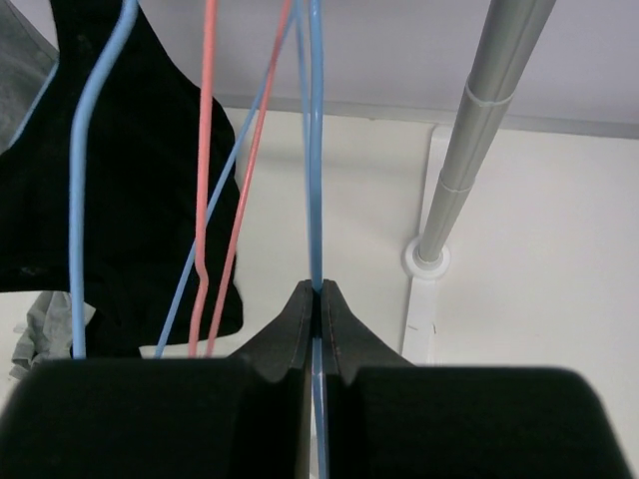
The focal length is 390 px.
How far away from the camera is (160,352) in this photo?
0.478m

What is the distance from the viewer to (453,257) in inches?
19.78

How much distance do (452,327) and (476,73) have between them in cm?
37.0

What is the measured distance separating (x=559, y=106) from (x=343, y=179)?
0.312 metres

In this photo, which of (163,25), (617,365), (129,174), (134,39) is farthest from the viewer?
(163,25)

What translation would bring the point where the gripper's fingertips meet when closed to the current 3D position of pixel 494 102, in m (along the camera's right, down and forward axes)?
(0.081, -0.083, 0.028)

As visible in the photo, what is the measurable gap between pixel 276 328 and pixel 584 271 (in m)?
0.514

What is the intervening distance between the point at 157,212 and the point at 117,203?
0.066 meters

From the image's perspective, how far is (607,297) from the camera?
470mm

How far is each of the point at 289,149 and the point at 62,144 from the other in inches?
12.54

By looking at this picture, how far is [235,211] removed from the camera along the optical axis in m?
0.535

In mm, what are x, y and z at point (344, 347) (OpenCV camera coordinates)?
(5, 22, 83)

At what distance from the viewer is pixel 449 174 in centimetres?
24.7

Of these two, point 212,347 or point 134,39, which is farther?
point 212,347

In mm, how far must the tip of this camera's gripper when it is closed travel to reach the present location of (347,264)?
367

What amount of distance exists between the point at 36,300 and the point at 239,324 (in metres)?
0.276

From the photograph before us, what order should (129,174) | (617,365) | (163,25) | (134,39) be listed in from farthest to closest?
(163,25) → (617,365) → (129,174) → (134,39)

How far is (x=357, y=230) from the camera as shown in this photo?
0.526 meters

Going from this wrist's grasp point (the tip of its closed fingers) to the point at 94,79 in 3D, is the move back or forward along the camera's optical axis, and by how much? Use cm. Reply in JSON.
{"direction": "forward", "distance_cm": 14.8}

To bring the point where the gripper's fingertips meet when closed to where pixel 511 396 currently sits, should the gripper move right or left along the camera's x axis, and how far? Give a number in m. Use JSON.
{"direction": "right", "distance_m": 0.017}

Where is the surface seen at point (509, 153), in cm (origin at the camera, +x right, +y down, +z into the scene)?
(26.1, -12.6, 53.4)

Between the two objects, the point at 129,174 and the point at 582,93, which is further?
the point at 582,93

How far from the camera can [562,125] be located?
54.1 centimetres

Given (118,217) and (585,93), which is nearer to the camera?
(118,217)

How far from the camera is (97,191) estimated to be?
0.343 m

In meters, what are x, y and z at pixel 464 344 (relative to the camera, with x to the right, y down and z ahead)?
(0.175, 0.122, 0.472)

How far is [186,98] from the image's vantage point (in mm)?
407
